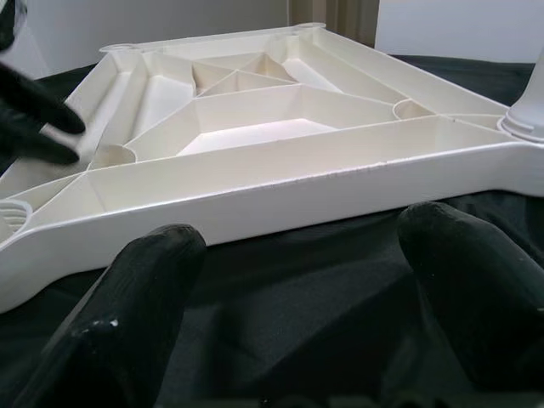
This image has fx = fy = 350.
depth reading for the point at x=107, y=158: 0.214 meters
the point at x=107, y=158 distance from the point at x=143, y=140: 0.027 meters
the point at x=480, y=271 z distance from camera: 0.066 meters
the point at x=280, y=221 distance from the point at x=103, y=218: 0.077 meters
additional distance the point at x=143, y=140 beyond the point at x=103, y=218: 0.095 meters
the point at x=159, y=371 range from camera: 0.070 meters
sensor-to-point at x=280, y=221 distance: 0.167 meters
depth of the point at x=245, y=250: 0.167 meters
